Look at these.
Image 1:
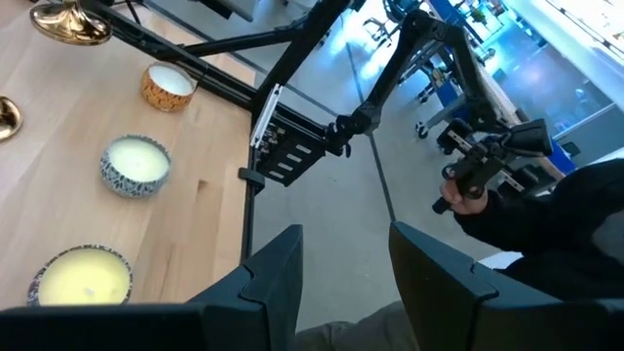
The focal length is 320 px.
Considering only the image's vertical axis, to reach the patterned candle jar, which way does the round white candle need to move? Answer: Up.
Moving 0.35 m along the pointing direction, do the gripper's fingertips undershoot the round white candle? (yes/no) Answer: No.
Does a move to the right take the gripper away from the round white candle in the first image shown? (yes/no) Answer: Yes.
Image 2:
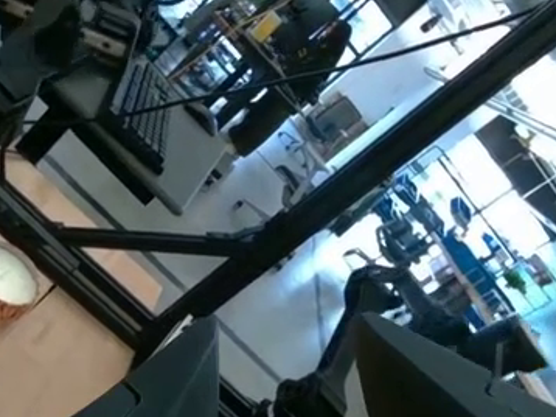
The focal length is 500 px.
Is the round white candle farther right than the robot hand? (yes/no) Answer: No.
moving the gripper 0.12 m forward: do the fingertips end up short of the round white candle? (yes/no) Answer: Yes.
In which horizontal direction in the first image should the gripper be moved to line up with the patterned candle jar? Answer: Left.
